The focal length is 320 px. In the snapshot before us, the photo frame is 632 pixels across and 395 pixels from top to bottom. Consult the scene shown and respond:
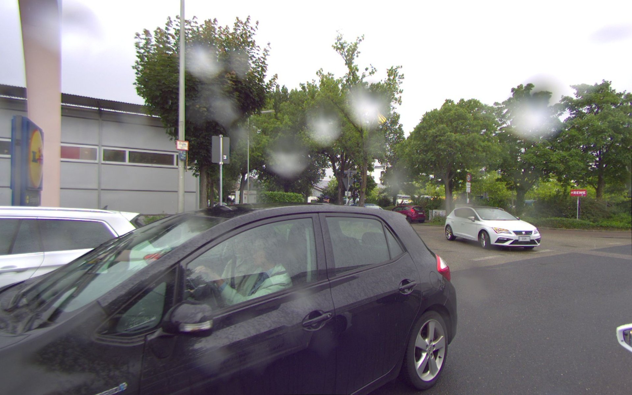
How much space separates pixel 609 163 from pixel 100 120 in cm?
3135

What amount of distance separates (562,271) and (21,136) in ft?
38.5

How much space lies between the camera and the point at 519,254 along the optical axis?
9.50 metres

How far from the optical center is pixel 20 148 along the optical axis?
651 cm

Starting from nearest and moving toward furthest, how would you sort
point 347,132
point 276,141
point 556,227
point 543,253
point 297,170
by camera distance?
point 543,253 → point 347,132 → point 556,227 → point 276,141 → point 297,170

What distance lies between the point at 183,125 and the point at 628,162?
28402 mm

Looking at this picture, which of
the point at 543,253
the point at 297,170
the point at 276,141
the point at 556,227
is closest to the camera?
the point at 543,253

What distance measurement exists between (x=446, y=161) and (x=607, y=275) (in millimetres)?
17483

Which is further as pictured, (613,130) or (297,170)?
(297,170)

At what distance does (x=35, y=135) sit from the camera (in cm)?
716

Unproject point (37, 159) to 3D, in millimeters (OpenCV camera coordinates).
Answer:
(-7395, -1015, 8515)

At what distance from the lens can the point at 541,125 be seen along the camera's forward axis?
22592 mm

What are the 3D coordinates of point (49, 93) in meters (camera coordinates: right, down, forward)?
(-7.07, -2.69, 8.51)

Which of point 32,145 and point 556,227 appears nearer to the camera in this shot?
point 32,145

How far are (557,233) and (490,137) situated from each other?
25.4 feet

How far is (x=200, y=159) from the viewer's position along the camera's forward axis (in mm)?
9440

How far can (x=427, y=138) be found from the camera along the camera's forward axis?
69.8ft

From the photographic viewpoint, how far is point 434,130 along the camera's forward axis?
21.5 m

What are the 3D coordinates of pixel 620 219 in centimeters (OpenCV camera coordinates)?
(1985, 125, 2129)

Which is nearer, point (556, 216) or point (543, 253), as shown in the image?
point (543, 253)

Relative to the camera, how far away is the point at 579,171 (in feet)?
81.1

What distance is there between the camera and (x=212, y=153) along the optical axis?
309 inches

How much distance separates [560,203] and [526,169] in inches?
125
